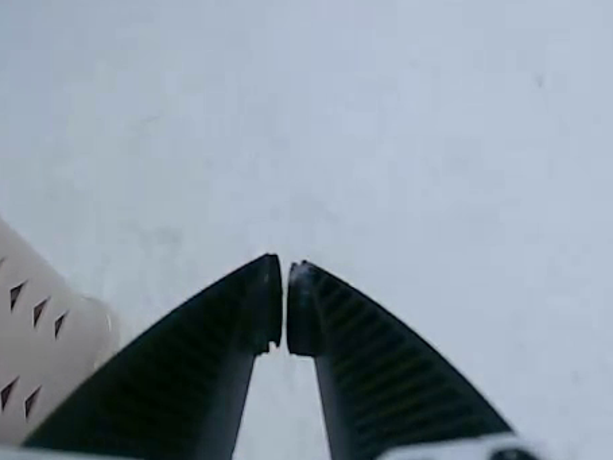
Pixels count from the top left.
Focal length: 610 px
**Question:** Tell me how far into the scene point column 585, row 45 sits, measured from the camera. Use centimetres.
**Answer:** Roughly 30.9 centimetres.

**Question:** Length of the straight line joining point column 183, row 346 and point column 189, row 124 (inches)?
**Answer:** approx 8.5 inches

